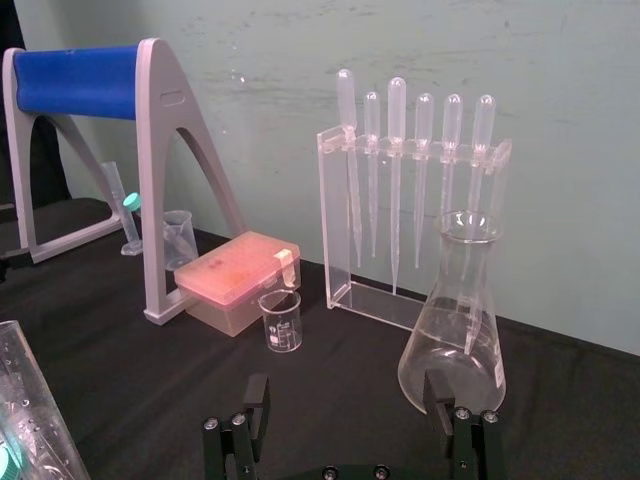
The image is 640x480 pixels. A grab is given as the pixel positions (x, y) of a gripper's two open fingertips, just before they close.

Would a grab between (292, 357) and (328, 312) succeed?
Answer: No

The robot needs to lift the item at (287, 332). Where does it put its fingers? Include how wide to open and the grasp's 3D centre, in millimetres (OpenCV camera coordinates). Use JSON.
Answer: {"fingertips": [[252, 330], [313, 320]], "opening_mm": 60, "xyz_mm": [-40, 77, 382]}

